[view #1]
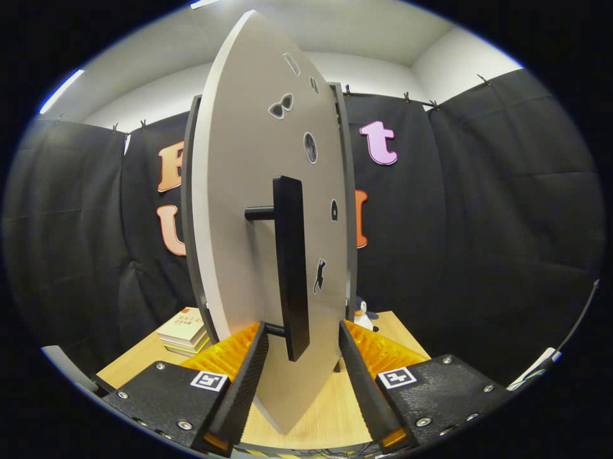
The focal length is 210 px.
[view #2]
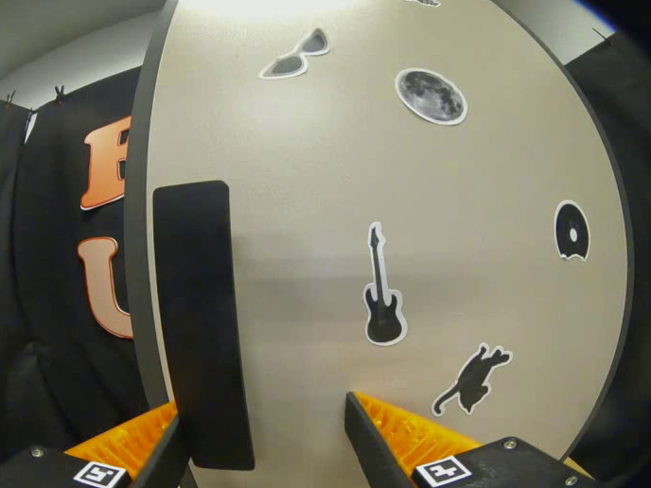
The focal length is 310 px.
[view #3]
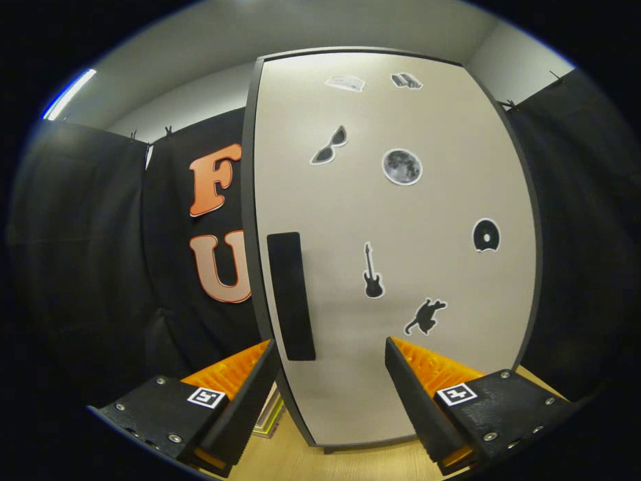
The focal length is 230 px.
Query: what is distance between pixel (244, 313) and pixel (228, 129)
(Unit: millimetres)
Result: 710 mm
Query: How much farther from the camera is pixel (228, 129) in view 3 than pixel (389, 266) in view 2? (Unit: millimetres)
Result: 498 mm
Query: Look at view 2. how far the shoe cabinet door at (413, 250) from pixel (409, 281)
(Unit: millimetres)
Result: 19 mm
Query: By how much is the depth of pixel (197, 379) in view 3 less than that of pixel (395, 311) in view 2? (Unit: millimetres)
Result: 80 mm
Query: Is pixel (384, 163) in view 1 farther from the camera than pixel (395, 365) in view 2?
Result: Yes
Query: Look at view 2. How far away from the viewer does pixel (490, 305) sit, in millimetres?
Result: 166 mm
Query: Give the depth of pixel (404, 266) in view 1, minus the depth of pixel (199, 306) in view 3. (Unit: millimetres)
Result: 421 mm
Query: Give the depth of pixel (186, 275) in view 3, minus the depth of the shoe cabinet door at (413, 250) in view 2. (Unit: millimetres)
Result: 487 mm
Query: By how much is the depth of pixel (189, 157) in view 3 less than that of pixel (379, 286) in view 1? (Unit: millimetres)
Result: 421 mm
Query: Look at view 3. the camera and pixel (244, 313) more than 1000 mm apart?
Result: No
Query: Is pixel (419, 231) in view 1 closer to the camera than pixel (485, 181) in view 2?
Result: No
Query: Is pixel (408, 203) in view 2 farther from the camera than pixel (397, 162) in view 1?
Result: No
